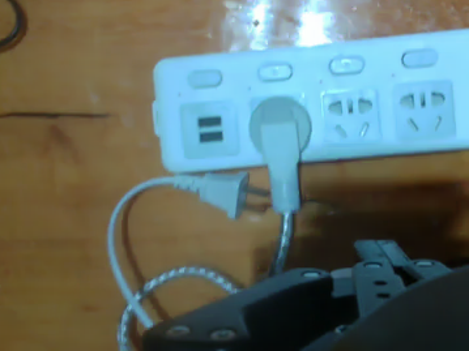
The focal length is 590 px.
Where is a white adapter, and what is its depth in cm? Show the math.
Location: (412, 94)
Edge pixels: (333, 44), (344, 159)
Apparent size = sqrt((344 - 333)^2 + (159 - 44)^2) = 116 px
Real size: about 6.8 cm
Depth = focal length * real size / apparent size = 590 * 6.8 / 116 = 34.6 cm
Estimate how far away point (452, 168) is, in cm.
37.3
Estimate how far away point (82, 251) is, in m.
0.389
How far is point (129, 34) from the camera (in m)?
0.384
